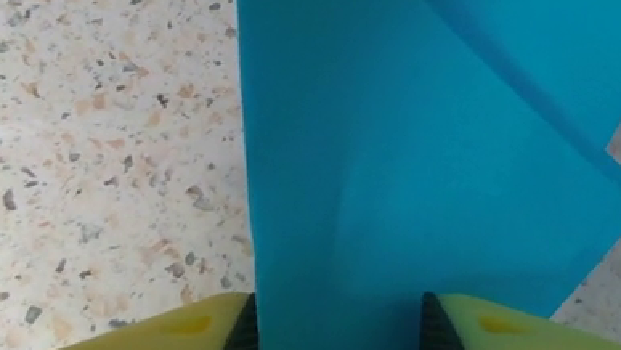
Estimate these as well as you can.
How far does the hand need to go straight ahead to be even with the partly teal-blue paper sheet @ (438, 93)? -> 1.2in
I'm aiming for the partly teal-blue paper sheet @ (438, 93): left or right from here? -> right
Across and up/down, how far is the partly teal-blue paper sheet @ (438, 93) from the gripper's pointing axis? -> right by 0.7in / up by 0.9in
